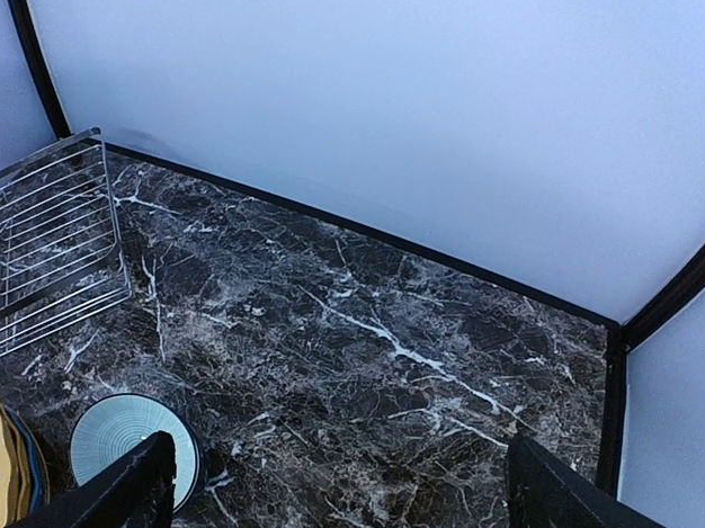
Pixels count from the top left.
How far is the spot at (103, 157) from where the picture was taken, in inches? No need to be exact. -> Roughly 24 inches.
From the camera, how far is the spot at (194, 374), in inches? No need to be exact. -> Roughly 15 inches.
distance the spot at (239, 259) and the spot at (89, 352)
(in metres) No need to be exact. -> Roughly 0.23 metres.
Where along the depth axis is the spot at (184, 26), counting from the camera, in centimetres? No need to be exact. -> Roughly 42 centimetres.
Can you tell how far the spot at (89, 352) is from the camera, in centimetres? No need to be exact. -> Roughly 38 centimetres.
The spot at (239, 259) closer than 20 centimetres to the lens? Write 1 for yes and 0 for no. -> 0
